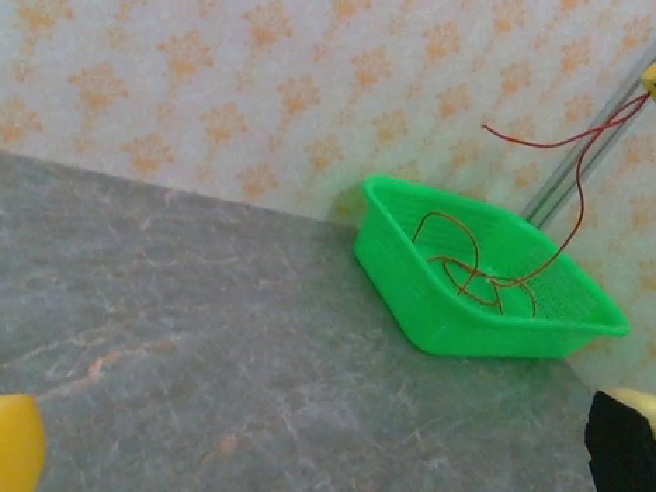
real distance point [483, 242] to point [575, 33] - 0.336 meters.
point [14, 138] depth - 0.552 meters.
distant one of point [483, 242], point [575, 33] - Point [483, 242].
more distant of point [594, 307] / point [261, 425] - Point [594, 307].
